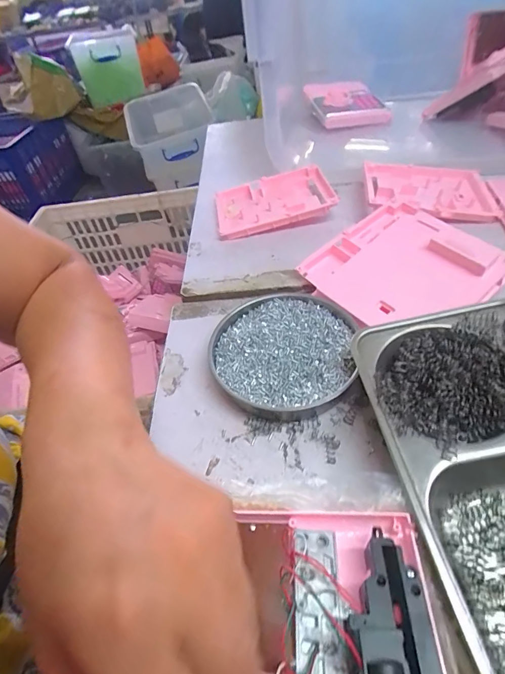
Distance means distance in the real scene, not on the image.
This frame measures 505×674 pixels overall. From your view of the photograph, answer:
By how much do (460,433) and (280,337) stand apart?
166 mm

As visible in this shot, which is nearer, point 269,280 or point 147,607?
point 147,607

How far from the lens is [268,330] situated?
360 mm

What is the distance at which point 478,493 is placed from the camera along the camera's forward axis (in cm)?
24.7

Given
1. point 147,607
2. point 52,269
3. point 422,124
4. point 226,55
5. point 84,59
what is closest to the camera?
point 147,607

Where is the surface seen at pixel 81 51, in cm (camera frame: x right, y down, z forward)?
(-89.7, -149.1, 197.1)

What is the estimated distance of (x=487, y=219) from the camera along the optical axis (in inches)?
17.94

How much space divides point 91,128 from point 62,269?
2.318 m

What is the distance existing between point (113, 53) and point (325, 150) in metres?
1.925

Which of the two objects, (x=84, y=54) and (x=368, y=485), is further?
(x=84, y=54)

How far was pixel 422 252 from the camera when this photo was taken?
1.265 ft

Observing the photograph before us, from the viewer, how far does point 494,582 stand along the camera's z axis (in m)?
0.219

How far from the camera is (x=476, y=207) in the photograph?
476 mm

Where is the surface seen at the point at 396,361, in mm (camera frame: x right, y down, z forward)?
(116, 20, 302)

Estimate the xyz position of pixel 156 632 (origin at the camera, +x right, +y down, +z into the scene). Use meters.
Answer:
(-0.029, 0.088, 0.113)

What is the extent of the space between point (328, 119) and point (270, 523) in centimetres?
70.0

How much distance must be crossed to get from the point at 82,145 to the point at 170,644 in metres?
2.696

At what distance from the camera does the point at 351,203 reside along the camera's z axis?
0.544 metres

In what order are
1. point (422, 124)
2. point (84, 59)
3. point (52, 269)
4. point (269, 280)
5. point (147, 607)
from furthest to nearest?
1. point (84, 59)
2. point (422, 124)
3. point (269, 280)
4. point (52, 269)
5. point (147, 607)

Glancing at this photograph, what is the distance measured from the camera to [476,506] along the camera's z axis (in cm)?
24.2

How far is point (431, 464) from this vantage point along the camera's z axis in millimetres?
237

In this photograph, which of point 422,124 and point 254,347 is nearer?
point 254,347

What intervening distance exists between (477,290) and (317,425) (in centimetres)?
20.7
